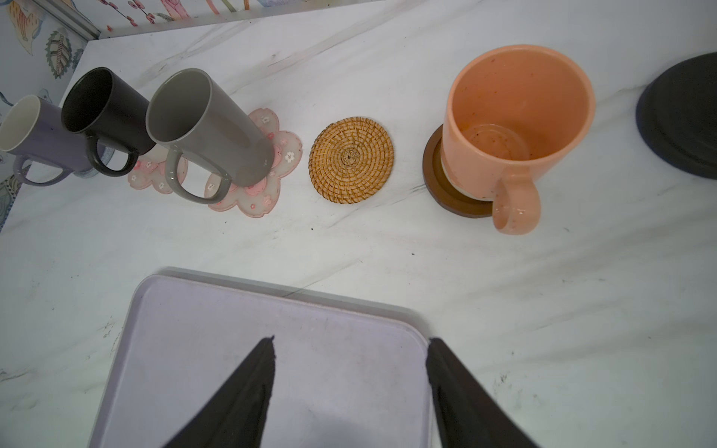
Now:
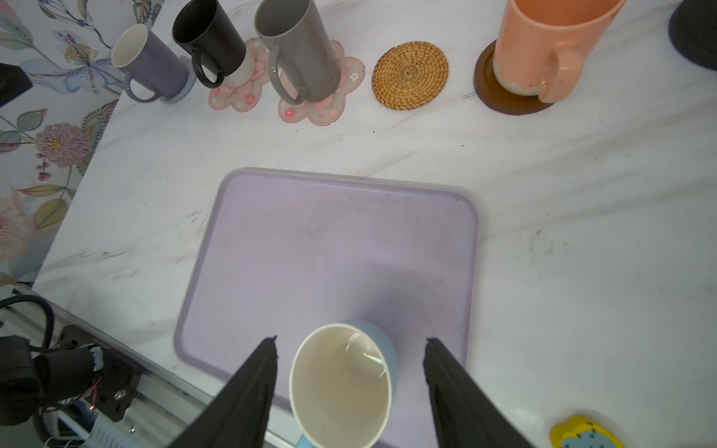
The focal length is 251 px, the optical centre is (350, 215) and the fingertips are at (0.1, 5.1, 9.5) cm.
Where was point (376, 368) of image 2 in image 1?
out of view
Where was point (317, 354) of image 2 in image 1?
out of view
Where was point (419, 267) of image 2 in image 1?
[365, 420]
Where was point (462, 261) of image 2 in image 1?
[415, 414]
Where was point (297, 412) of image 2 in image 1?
out of view
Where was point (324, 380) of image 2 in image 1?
out of view
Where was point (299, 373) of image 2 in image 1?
out of view
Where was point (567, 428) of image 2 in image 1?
out of view
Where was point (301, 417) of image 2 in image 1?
out of view
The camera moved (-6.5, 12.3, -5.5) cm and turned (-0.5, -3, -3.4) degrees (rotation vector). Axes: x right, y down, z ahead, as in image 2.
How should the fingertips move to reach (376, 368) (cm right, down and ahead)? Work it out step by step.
Same point in image 1: out of view, so can't triangulate
Estimated depth ≈ 27.6 cm
Right of the camera ≈ 3.0 cm
Down from the camera ≈ 15.8 cm
From the fingertips = (right, down, depth) - fingertips = (3.0, 15.8, 27.6) - (0.1, 5.1, 9.5) = (2.9, 10.7, 18.1) cm
Is that point where the fingertips would close? no
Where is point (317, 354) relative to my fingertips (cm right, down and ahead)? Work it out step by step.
Same point in image 1: out of view, so can't triangulate
Estimated depth ≈ 23.0 cm
Right of the camera ≈ -2.9 cm
Down from the camera ≈ 12.0 cm
From the fingertips = (right, down, depth) - fingertips = (-2.9, 12.0, 23.0) - (0.1, 5.1, 9.5) = (-3.0, 6.9, 13.5) cm
Is that point where the fingertips would close? no
